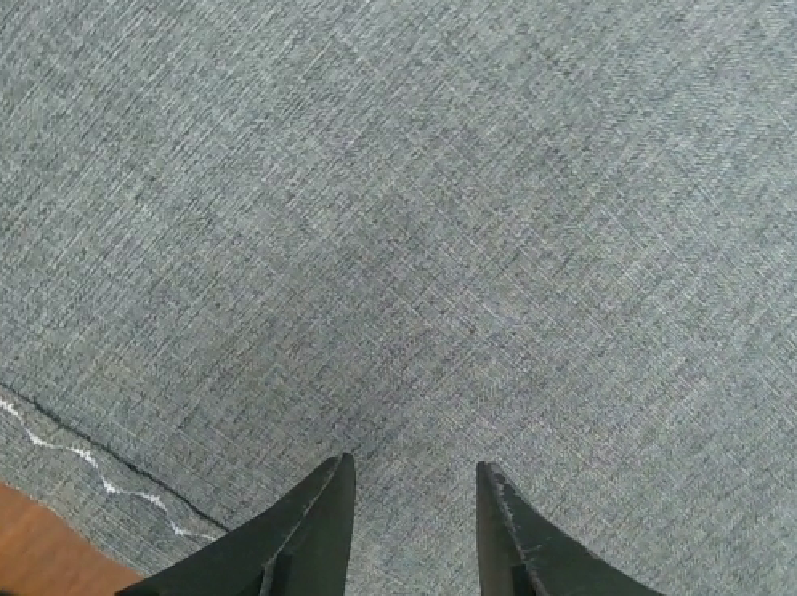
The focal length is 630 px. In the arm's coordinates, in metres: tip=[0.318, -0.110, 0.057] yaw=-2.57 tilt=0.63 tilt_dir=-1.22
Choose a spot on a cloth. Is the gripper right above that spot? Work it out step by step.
Cloth: pixel (606, 241)
Spot straight below the gripper: (396, 416)
Offset right in the image ≈ 0.065 m
Offset up in the image ≈ 0.053 m
Image right, in the arm's axes = (cos(yaw), sin(yaw)) = (cos(-2.57), sin(-2.57)) = (-0.841, -0.541)
Image up, in the arm's axes = (-sin(yaw), cos(yaw)) = (0.541, -0.841)
Move = offset right * image right + offset up * image up = 0.065 * (-0.841, -0.541) + 0.053 * (0.541, -0.841) = (-0.026, -0.080) m
Target = tip + move = (0.318, -0.110) + (-0.026, -0.080) = (0.292, -0.190) m
Distance to move = sqrt((-0.026)^2 + (-0.080)^2) = 0.084 m
Lined up (within 0.02 m)? 0.084 >= 0.02, so no
